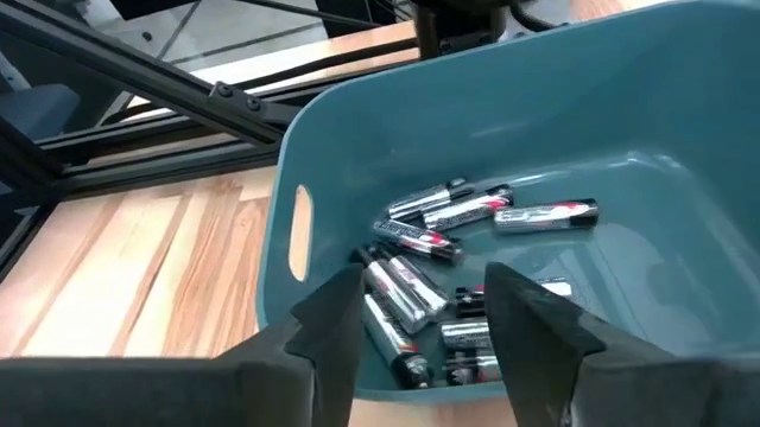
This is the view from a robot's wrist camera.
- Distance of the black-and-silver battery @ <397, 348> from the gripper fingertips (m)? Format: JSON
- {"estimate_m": 0.08}
